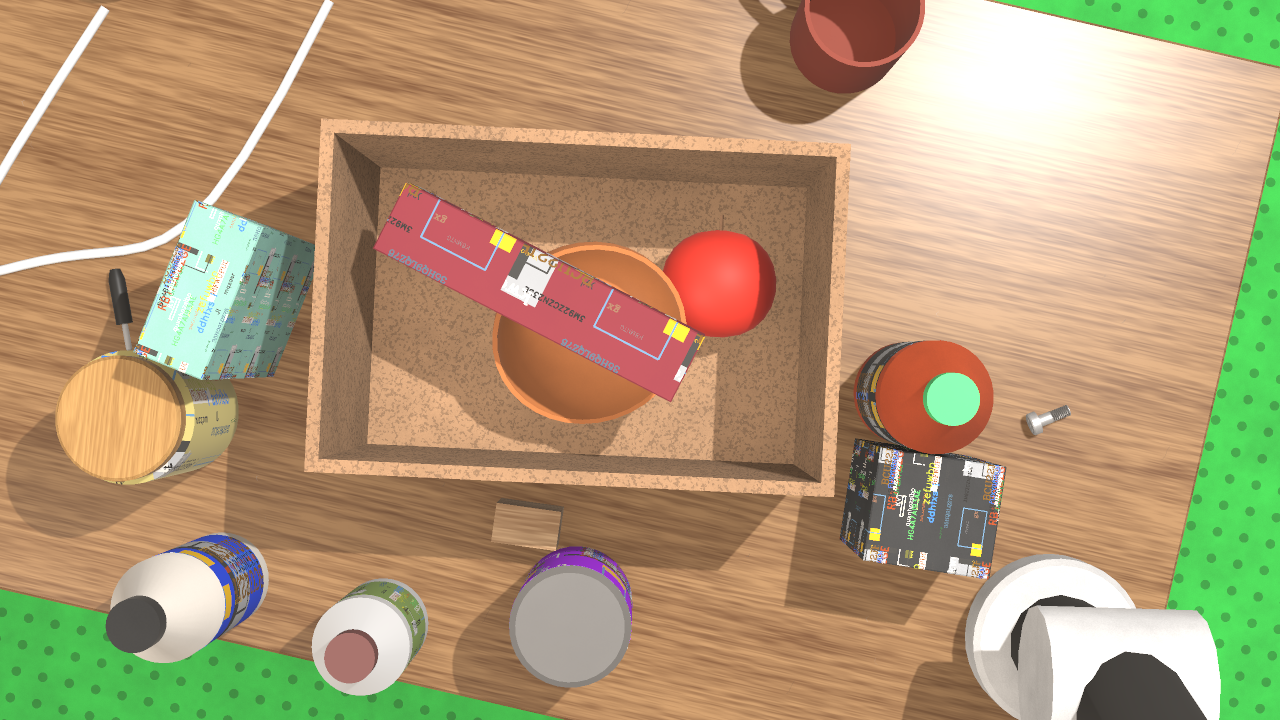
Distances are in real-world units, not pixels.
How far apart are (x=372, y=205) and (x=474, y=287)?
5.86 inches

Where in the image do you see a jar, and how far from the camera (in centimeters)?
(143, 419), 96.7 centimeters

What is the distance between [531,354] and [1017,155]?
35.1 centimetres

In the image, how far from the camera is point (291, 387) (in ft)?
3.61

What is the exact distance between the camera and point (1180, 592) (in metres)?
1.92

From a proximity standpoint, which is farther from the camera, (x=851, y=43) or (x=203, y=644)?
(x=851, y=43)

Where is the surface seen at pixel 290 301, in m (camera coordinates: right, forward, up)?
(-0.225, 1.061, 0.038)

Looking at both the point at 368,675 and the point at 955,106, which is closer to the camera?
the point at 368,675

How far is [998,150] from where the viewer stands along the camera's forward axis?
1101mm

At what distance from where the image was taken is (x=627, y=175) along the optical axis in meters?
1.08

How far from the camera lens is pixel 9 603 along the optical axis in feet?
6.30

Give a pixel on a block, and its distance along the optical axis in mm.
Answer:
[527, 524], 1062 mm

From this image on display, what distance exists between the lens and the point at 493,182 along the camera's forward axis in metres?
1.10

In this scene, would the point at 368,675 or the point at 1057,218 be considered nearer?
the point at 368,675

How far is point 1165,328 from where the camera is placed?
110.1 centimetres

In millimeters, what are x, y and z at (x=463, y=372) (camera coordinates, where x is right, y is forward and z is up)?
(-118, 1098, -8)

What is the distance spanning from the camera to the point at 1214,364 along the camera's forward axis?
1101 millimetres

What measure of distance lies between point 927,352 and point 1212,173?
277 millimetres

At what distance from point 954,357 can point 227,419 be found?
0.46 m
